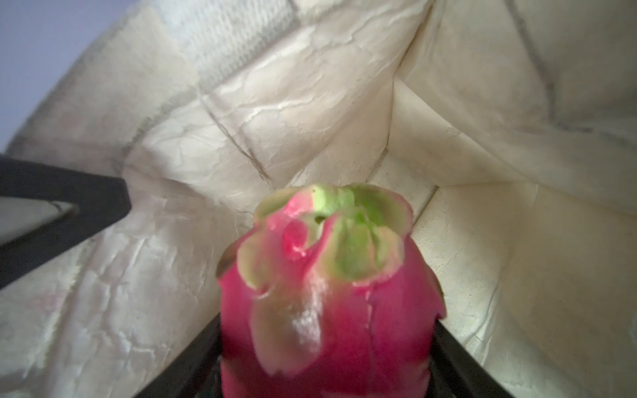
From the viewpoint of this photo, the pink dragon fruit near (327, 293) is 0.062 m away.
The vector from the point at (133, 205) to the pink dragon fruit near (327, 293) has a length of 0.095 m.
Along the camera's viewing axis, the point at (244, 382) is 0.065 m out.
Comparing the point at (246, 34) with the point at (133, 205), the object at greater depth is the point at (133, 205).
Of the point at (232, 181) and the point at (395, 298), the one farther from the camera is the point at (232, 181).
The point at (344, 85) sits 0.114 m from the camera.
